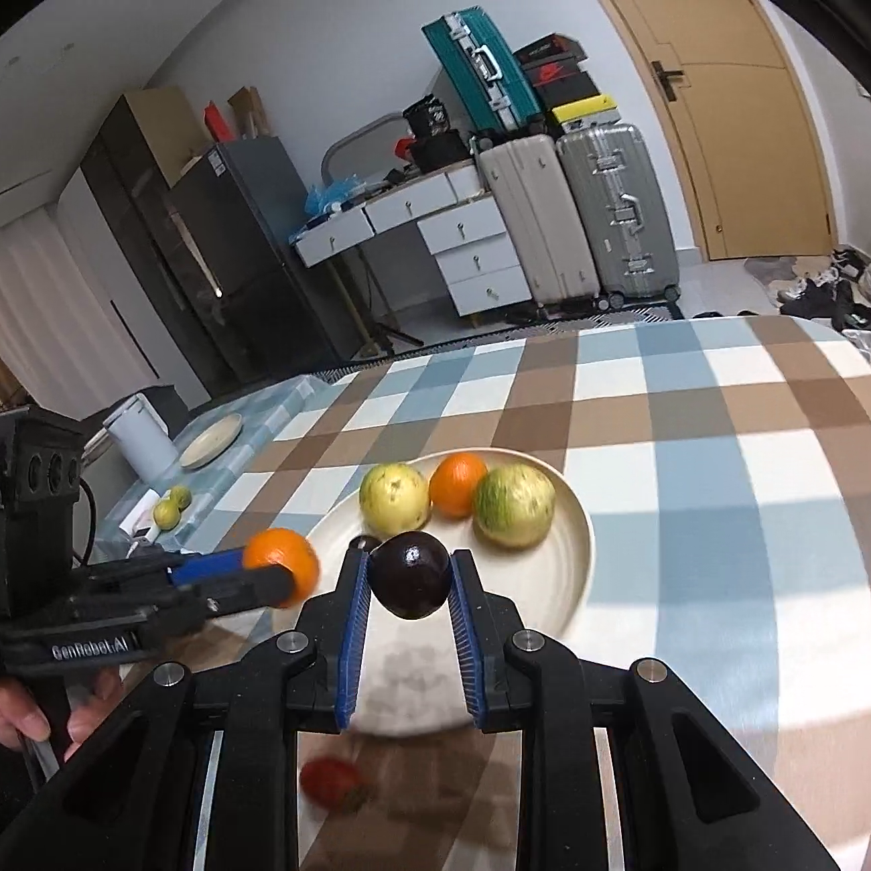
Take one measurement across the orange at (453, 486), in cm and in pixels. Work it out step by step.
Actual size ≈ 4.1 cm
Edges: (444, 513), (467, 453)
Size in the image = √((467 − 444)² + (513 − 453)²) = 64 px
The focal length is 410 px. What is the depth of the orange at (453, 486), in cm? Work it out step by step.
Distance = focal length × actual size ÷ size in the image = 410 × 4.1 ÷ 64 = 26.3 cm
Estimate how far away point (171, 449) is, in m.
1.054
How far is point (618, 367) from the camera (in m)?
0.334
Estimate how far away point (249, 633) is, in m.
0.274
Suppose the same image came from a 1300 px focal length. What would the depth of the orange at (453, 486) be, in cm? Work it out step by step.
Distance = focal length × actual size ÷ size in the image = 1300 × 4.1 ÷ 64 = 83.3 cm
